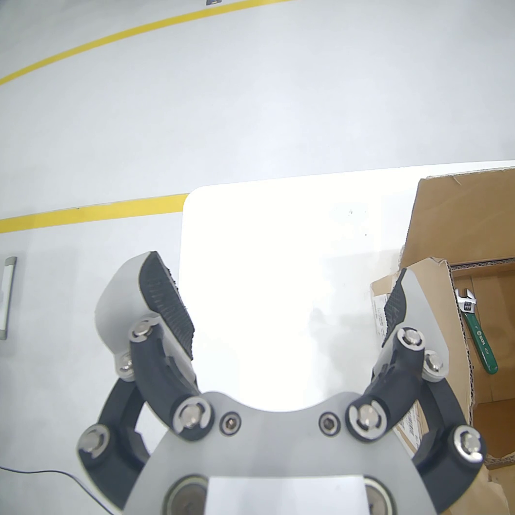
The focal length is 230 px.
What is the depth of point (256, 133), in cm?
127.3
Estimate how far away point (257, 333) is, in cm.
45.0
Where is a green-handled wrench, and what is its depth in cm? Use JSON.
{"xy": [467, 303], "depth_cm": 40.2}
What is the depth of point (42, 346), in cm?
120.8
